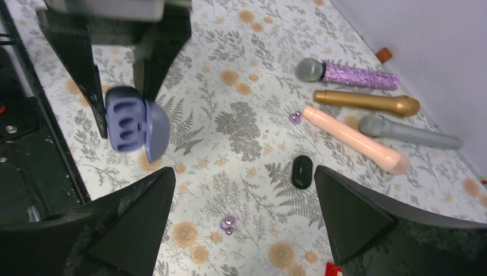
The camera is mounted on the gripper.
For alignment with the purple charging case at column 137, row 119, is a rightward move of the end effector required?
No
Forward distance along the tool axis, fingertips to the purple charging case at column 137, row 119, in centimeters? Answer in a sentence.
Measured along the approach axis, the fingertips are short of the purple charging case at column 137, row 119 by 5.9 cm.
